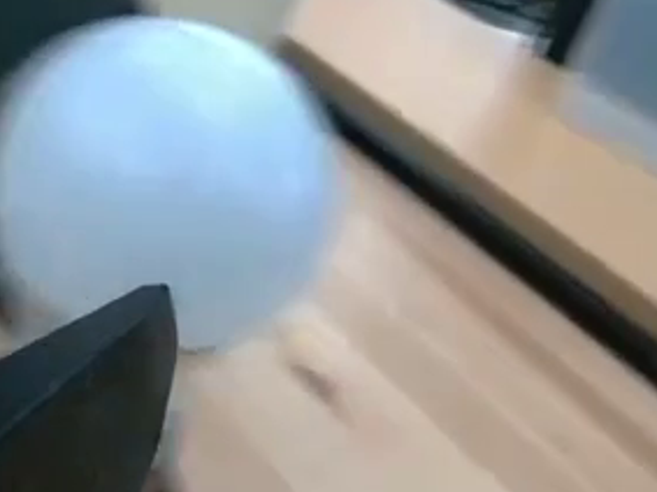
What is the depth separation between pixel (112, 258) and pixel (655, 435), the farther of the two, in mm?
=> Depth difference is 307 mm.
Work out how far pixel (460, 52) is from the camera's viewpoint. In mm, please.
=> 929 mm, roughly.
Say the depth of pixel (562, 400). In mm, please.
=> 405 mm or so.
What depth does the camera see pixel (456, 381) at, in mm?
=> 379 mm from the camera.
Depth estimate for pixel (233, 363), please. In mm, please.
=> Somewhere near 326 mm.
